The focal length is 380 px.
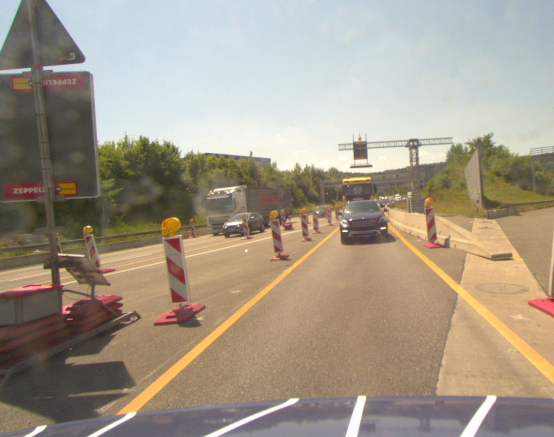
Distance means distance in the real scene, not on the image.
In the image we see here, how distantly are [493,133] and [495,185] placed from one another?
61.5 feet

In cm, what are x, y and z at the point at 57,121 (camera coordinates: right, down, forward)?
(-258, -121, 544)

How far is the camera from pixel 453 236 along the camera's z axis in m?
10.4

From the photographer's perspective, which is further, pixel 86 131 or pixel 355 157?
pixel 355 157

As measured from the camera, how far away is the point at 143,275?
13007 mm

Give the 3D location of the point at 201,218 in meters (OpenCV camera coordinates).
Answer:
(-9.12, -0.08, 54.43)

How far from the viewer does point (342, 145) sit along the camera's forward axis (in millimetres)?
33443

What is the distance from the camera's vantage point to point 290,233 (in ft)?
83.2

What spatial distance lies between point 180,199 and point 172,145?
27.1 feet

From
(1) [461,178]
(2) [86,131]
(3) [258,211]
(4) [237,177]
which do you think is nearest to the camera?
(2) [86,131]

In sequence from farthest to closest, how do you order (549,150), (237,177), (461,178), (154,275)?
1. (237,177)
2. (461,178)
3. (549,150)
4. (154,275)

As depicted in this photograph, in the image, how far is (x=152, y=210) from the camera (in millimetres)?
50277

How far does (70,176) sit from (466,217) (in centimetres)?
2393

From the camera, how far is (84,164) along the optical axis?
543 centimetres

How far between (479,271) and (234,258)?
375 inches

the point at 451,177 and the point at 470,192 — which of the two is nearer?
the point at 470,192

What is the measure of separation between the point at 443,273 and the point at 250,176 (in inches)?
2707

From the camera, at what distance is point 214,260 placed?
15.2m

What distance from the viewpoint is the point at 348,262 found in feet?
35.5

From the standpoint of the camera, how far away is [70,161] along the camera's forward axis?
17.9 ft

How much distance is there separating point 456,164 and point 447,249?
6088 cm

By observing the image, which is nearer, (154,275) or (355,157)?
(154,275)

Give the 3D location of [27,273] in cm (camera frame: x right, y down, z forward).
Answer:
(-976, 220, 1852)
